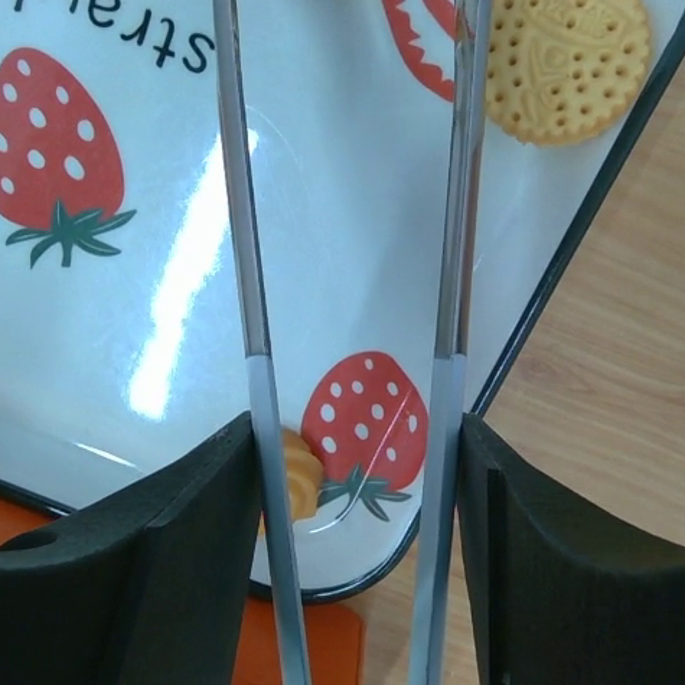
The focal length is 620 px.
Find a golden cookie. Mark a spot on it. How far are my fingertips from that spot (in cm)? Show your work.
Where the fingertips would meet: at (360, 424), depth ≈ 14.9 cm
Golden cookie: at (567, 43), depth ≈ 16.9 cm
Forward = object depth - fingertip depth = 16.9 - 14.9 = 2.0 cm
Right of the fingertips ≈ 5.6 cm
Down from the fingertips ≈ -10.1 cm
Distance = sqrt(forward^2 + right^2 + down^2) = sqrt(2.0^2 + 5.6^2 + (-10.1)^2) = 11.7 cm
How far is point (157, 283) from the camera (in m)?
0.205
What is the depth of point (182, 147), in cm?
19.2
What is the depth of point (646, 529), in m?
0.234
